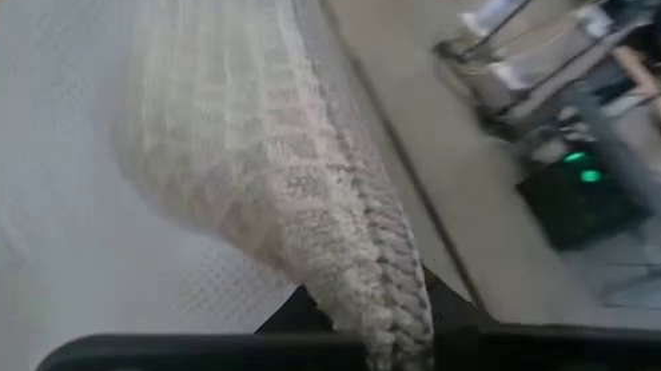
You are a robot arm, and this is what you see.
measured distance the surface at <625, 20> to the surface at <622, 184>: 105.3 centimeters
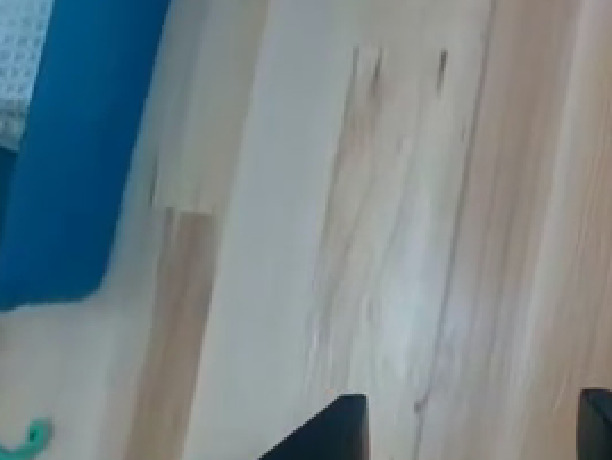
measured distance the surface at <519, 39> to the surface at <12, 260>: 20.5 centimeters
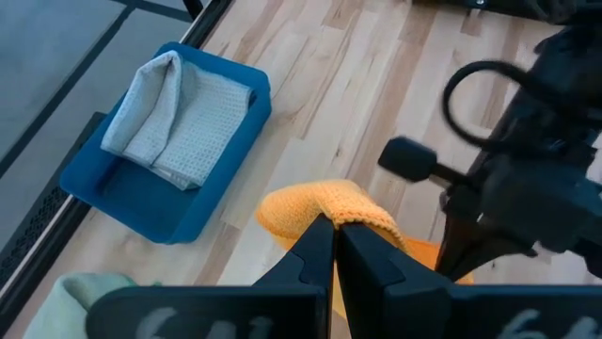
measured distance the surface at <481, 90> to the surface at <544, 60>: 25.9 centimeters
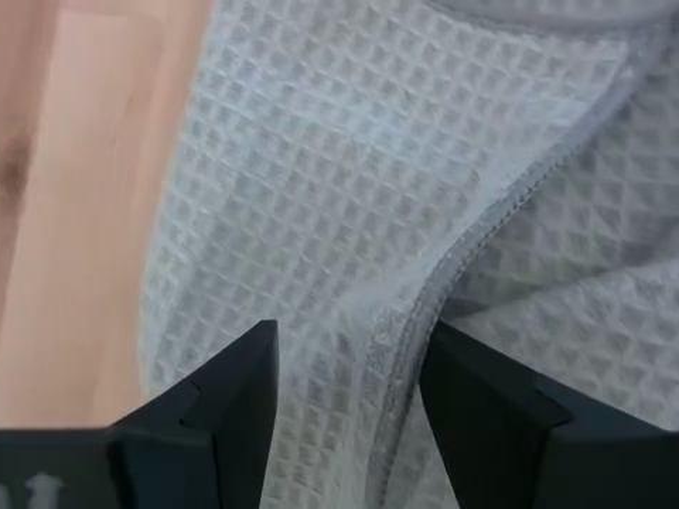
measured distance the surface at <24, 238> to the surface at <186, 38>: 9.3 centimeters
